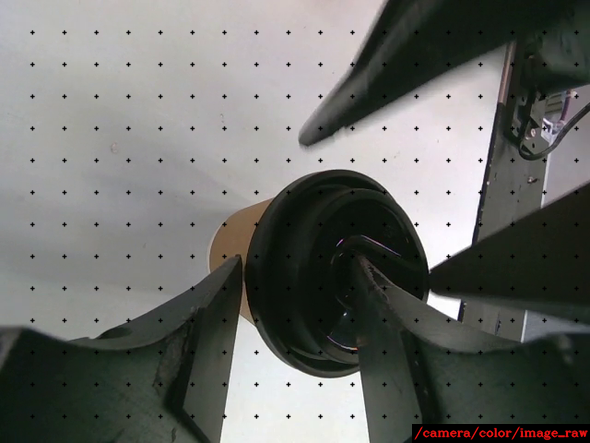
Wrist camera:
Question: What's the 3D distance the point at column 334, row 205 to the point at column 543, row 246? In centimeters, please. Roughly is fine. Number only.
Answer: 7

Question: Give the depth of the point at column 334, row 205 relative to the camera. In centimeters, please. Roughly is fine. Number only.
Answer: 13

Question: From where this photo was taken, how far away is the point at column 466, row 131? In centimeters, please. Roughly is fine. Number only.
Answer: 37

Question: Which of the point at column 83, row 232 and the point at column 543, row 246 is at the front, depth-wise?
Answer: point at column 543, row 246

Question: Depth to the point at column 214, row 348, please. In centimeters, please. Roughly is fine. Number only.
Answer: 10

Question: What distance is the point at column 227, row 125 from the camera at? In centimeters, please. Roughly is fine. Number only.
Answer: 22

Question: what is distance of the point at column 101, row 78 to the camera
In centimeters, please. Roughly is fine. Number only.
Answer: 18

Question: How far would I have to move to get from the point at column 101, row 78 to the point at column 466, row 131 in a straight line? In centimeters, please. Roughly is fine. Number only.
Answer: 33

